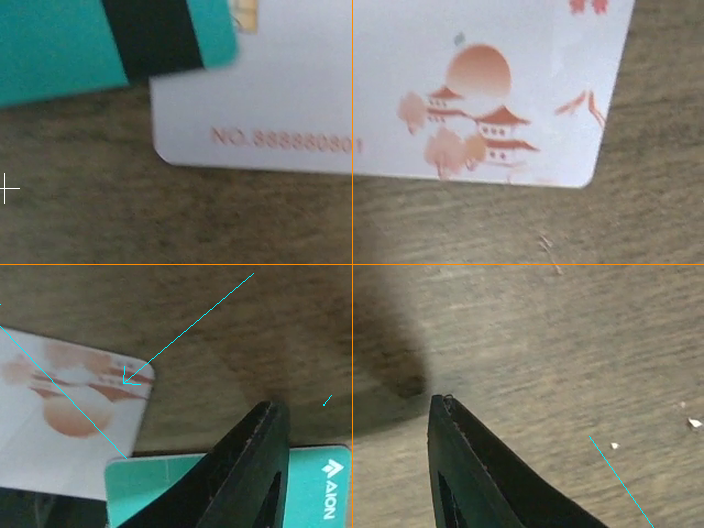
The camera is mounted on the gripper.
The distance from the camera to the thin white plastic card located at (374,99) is 78 mm.
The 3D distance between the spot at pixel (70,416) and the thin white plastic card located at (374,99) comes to 87 mm.
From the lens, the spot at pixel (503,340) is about 100 mm away.
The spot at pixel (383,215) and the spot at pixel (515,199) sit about 28 mm from each other.
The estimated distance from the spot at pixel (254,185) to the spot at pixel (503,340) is 65 mm.
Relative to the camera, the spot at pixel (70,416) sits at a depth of 87 mm.
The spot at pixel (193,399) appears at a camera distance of 91 mm.
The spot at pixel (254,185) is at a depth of 79 mm.
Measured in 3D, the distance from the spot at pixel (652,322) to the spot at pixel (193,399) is 110 mm.
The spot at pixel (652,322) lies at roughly 106 mm from the camera.
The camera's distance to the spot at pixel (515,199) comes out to 89 mm.
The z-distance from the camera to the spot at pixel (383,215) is 85 mm.
